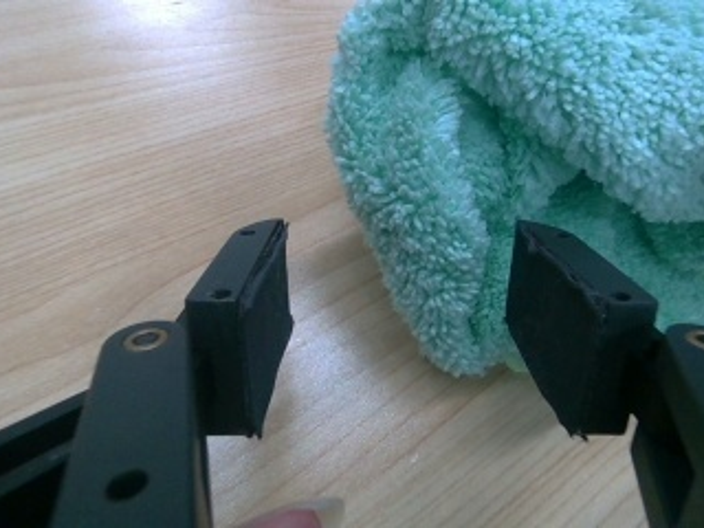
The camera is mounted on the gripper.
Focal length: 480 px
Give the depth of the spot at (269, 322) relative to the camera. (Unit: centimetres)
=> 8.9cm.
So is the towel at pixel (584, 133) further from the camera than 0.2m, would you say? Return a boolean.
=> False
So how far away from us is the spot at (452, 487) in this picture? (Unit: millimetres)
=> 116mm.
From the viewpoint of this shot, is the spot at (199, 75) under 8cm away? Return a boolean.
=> False
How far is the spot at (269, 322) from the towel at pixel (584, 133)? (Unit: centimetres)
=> 7.2cm.
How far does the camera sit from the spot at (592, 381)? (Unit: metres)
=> 0.075m.
